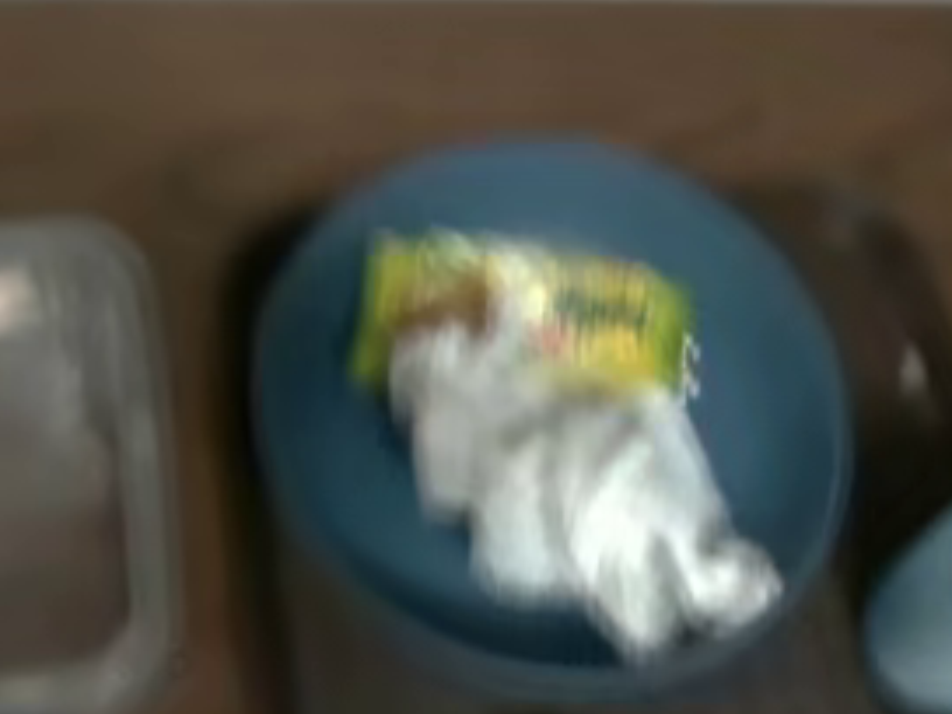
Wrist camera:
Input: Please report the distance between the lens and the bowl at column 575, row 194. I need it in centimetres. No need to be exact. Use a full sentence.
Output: The estimated depth of the bowl at column 575, row 194 from the camera is 43 centimetres.
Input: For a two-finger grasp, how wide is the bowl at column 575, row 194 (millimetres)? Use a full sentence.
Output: The physical width of the bowl at column 575, row 194 comes out to 203 millimetres.
